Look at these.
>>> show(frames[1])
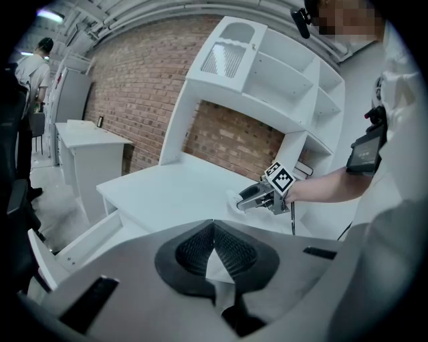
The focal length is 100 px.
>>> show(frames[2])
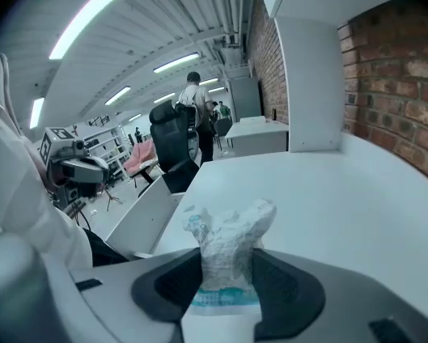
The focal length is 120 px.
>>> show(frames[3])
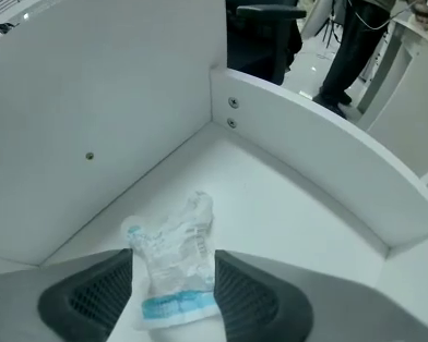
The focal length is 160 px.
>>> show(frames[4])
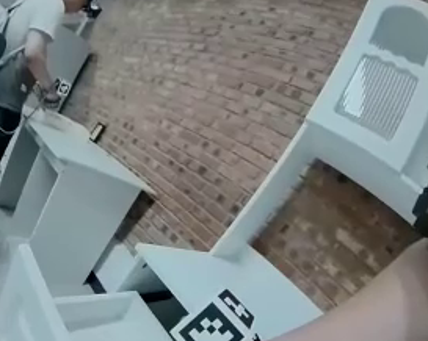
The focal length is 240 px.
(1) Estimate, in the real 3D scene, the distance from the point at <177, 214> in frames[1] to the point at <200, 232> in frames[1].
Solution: around 0.244 metres
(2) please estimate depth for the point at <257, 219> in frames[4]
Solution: around 0.885 metres
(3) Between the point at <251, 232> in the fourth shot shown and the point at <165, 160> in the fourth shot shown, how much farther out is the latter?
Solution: around 0.436 metres
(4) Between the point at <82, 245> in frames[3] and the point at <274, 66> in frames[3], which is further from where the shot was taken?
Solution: the point at <274, 66> in frames[3]
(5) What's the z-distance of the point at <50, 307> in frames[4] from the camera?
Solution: around 0.178 metres
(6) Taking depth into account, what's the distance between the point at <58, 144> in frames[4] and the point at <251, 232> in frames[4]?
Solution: around 0.889 metres
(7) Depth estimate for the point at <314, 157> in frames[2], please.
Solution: around 0.359 metres
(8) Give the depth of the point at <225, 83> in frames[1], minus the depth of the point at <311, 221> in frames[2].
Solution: 0.232 metres
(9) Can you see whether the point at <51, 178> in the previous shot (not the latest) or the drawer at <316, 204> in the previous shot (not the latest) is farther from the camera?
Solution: the drawer at <316, 204> in the previous shot (not the latest)
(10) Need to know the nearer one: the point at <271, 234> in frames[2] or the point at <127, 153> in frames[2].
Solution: the point at <271, 234> in frames[2]
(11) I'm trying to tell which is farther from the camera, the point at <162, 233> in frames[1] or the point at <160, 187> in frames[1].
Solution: the point at <160, 187> in frames[1]
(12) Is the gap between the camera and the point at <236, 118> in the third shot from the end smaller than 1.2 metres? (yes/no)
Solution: no
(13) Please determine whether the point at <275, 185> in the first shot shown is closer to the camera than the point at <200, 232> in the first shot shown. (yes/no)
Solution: no
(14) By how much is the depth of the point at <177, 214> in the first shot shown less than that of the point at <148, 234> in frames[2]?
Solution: 0.148 metres
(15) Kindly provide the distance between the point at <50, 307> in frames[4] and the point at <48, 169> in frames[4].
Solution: around 1.023 metres
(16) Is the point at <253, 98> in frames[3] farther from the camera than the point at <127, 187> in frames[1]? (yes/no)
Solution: no
